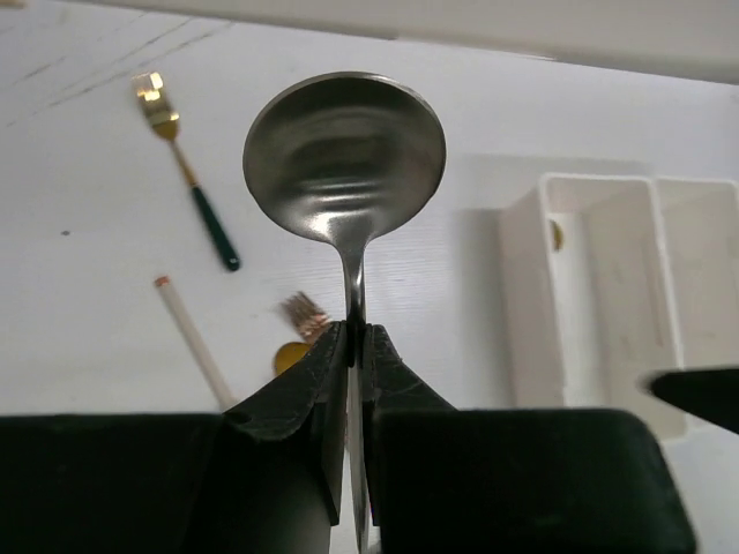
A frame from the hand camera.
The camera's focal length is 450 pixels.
How far does the camera sit from the point at [372, 22]?
18.9 inches
Which one is more in the foreground, the point at [304, 349] or the point at [622, 328]?
the point at [304, 349]
What distance is the point at [380, 136] from the camera at?
4.4 inches
